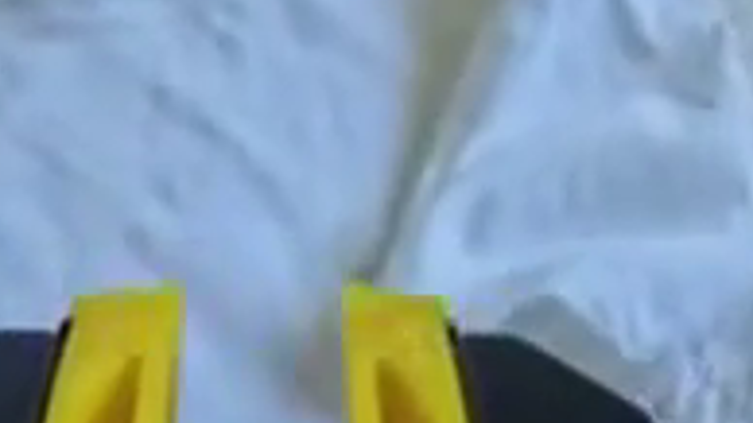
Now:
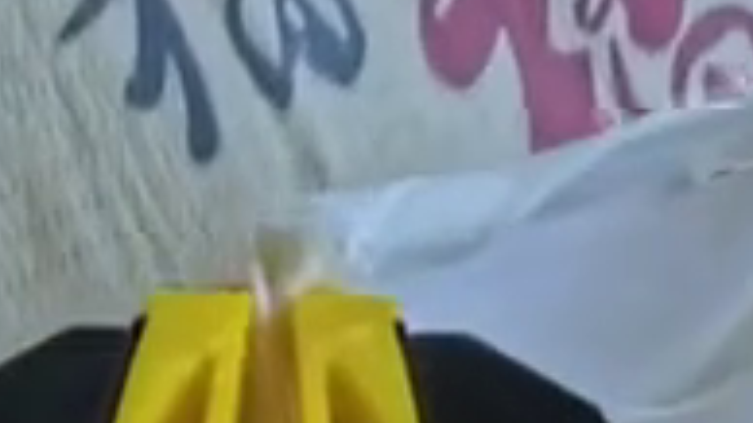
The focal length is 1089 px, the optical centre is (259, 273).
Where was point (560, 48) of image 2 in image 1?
out of view
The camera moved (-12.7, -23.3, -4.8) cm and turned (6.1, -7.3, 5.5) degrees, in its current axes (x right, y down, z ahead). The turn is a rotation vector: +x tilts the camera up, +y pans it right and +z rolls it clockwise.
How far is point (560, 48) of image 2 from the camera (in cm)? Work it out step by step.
Match in image 1: out of view, so can't triangulate
Depth by eye ~ 36.6 cm
